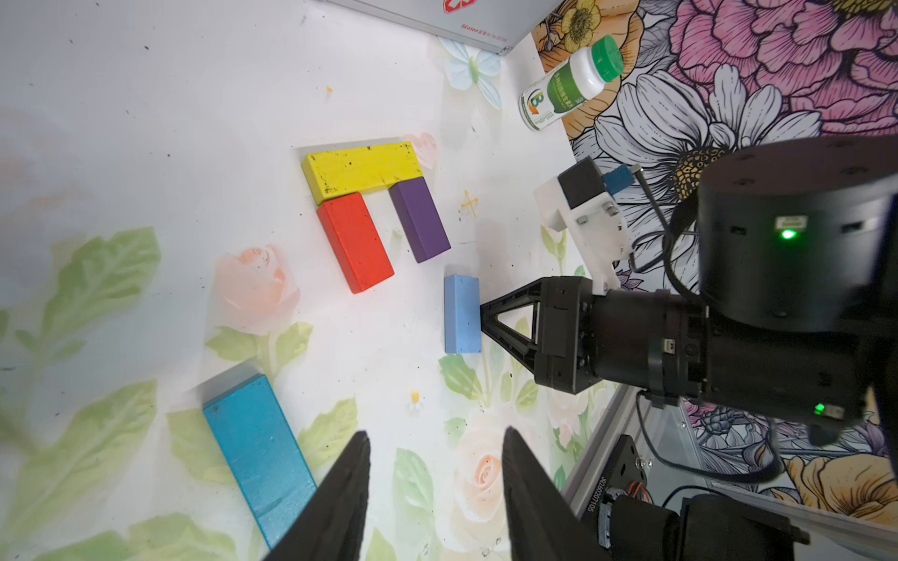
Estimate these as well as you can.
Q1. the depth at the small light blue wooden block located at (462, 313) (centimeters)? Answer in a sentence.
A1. The small light blue wooden block located at (462, 313) sits 26.2 cm from the camera.

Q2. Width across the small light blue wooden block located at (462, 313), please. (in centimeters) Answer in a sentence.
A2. Side to side, the width of the small light blue wooden block located at (462, 313) is about 3.2 cm.

